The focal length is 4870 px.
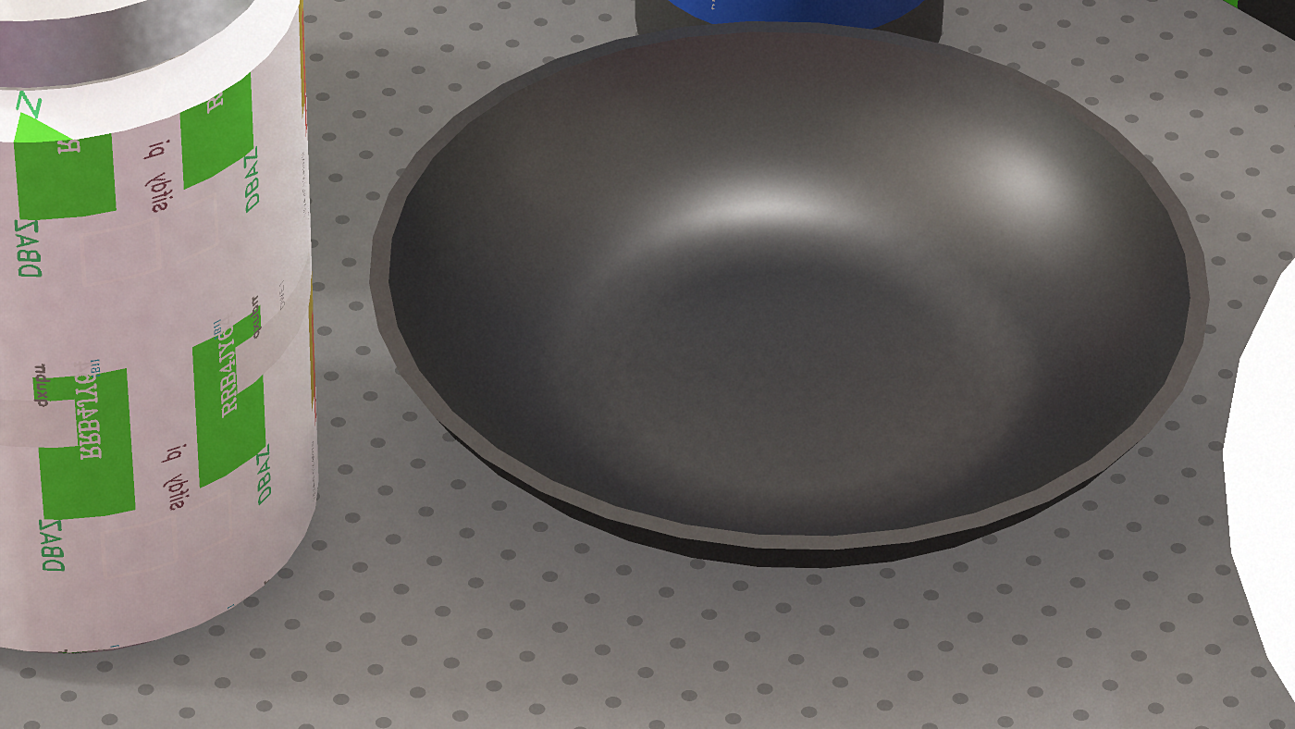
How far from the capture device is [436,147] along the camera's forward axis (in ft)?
2.55

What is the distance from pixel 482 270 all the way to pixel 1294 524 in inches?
5.46

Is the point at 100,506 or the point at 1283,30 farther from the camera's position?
the point at 1283,30

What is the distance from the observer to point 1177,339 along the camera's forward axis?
0.75m

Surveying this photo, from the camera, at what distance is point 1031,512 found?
0.72 m

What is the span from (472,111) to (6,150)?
142mm

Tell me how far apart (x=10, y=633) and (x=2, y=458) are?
0.03m

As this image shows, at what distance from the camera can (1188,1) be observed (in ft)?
2.81

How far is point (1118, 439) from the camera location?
72.6 centimetres

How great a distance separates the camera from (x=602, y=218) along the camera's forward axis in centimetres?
79.4

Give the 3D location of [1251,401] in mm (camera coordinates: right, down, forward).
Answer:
(92, 6, 742)

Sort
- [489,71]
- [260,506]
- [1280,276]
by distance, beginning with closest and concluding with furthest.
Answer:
1. [260,506]
2. [1280,276]
3. [489,71]

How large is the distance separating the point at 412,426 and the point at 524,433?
23 mm

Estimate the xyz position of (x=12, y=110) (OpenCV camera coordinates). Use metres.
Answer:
(-0.086, -0.034, 0.656)

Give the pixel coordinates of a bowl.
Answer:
(788,291)

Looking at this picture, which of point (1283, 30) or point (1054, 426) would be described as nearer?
point (1054, 426)

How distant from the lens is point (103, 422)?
2.260 ft

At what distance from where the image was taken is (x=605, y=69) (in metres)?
0.80
